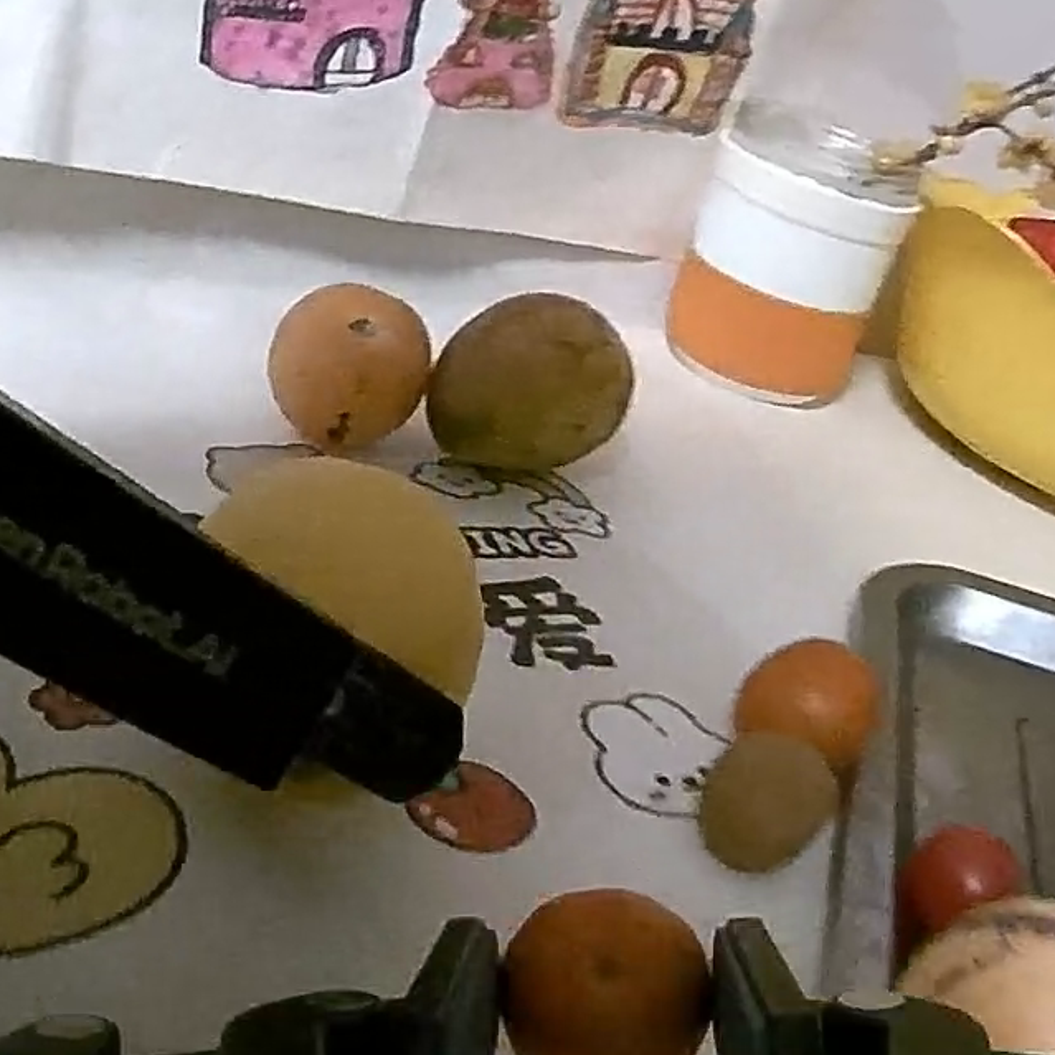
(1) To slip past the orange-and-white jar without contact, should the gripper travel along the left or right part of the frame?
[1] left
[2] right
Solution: [1] left
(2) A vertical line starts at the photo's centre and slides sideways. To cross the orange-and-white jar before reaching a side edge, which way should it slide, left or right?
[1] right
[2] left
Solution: [1] right
